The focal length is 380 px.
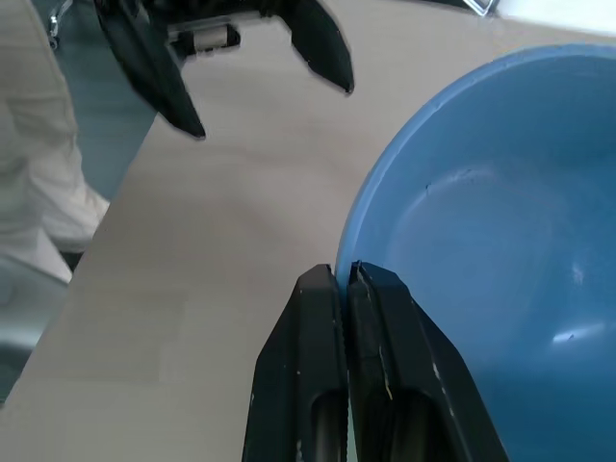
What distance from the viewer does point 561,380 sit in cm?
13.1

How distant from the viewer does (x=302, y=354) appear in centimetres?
6.3

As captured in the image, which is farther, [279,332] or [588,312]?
[588,312]

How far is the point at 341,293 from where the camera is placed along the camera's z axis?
0.084 meters

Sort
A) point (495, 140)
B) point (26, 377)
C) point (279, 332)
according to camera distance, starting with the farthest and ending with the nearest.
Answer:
point (26, 377), point (495, 140), point (279, 332)

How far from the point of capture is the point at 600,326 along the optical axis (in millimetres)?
132

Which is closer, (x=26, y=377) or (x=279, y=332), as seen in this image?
(x=279, y=332)

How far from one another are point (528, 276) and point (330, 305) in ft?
0.316

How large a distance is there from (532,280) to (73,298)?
0.233 meters

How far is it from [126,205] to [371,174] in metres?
0.224

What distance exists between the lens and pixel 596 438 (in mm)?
122

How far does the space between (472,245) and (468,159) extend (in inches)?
1.18

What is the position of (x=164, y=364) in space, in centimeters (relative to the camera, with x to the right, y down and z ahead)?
(-7.5, 7.2, 20.3)

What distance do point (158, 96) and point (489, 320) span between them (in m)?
0.149

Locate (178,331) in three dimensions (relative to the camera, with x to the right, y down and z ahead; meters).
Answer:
(-0.071, 0.057, 0.215)

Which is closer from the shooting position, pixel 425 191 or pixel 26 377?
pixel 425 191

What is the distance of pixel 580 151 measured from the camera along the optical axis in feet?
0.399

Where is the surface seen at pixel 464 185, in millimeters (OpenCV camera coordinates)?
(53, -15, 123)

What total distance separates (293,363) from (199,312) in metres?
0.172

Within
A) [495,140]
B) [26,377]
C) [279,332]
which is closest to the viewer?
[279,332]

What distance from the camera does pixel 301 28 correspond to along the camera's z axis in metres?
0.198

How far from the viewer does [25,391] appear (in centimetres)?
18.7

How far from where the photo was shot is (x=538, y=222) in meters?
0.132
